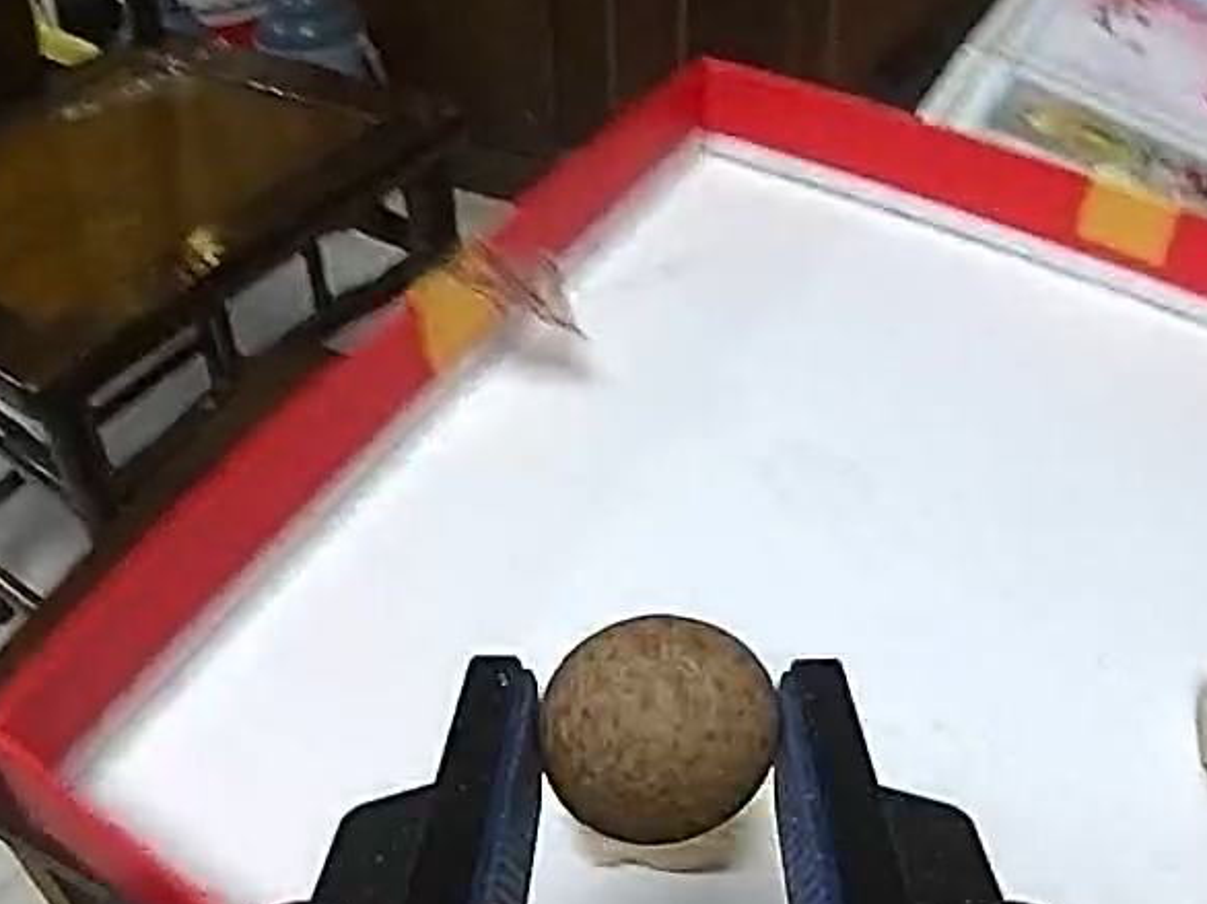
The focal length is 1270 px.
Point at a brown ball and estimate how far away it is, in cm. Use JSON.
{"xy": [664, 715], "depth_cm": 11.4}
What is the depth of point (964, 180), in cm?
33.6
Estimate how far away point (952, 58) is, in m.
0.455
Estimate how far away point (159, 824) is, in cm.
19.4
